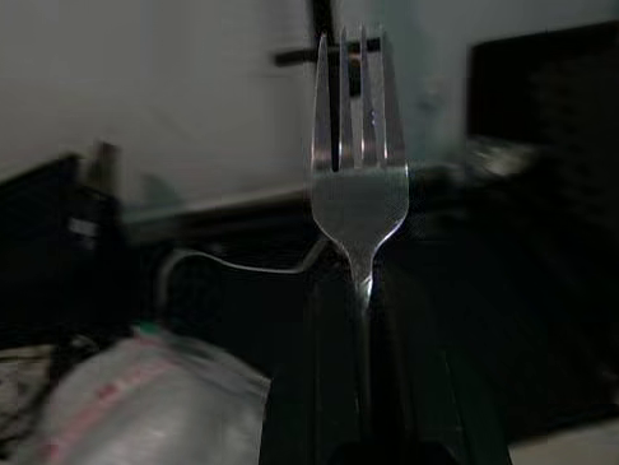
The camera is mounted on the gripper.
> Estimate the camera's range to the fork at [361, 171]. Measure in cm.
11.8
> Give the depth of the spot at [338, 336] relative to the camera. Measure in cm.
8.3
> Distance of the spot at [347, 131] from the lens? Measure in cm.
12.5
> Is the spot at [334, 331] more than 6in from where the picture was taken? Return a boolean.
false
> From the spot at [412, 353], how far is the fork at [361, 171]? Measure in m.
0.052
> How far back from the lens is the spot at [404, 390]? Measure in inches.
2.8
